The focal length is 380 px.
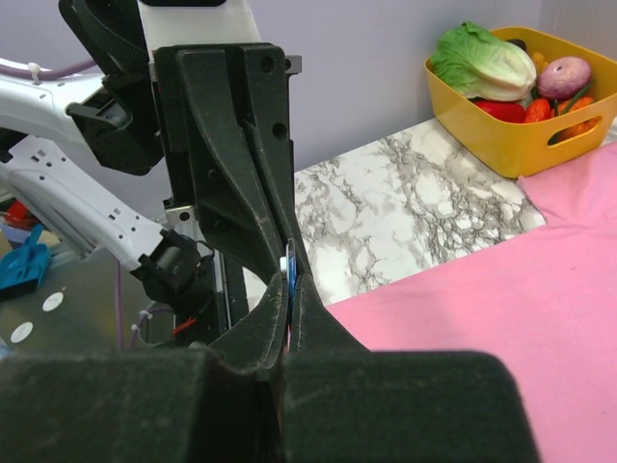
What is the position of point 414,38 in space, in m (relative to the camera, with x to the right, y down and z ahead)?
(0.195, -0.370, 0.711)

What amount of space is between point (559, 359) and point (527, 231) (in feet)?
0.638

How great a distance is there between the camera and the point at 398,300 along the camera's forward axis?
524mm

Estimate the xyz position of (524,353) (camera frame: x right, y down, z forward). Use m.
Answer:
(0.246, 0.138, 0.431)

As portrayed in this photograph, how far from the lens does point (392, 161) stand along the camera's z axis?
2.410 ft

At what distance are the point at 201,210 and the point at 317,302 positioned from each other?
12.1cm

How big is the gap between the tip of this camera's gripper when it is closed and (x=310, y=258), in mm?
476

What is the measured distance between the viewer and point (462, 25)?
66.0cm

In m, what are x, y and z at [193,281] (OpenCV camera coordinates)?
(-0.177, 0.072, 0.570)

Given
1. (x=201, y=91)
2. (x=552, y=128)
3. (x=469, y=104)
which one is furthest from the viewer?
(x=469, y=104)

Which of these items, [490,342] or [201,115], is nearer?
[201,115]

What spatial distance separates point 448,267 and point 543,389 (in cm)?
18.8

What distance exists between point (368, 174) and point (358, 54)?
22.4cm

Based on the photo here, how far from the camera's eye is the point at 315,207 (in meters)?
0.704

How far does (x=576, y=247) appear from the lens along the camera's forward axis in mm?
502

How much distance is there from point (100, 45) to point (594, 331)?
542 millimetres

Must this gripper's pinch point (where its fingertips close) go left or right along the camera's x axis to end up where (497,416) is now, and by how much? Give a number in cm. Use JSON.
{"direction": "right", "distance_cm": 2.1}

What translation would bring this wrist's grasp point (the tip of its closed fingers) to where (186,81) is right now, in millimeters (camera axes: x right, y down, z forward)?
(-50, -88, 20)

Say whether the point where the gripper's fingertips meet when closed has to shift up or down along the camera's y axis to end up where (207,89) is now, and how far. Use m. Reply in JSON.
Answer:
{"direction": "up", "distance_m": 0.086}

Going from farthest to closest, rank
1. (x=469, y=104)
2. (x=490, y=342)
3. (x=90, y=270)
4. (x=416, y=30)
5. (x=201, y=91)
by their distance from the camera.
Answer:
(x=90, y=270) > (x=416, y=30) > (x=469, y=104) > (x=490, y=342) > (x=201, y=91)

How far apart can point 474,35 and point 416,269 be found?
420 mm

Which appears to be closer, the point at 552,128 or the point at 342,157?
the point at 552,128

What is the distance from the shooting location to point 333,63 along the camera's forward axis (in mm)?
706

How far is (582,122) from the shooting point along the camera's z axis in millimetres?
571

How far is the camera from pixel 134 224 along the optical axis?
50.1 cm

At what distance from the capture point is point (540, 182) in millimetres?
590

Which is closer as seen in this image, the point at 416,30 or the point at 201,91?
the point at 201,91
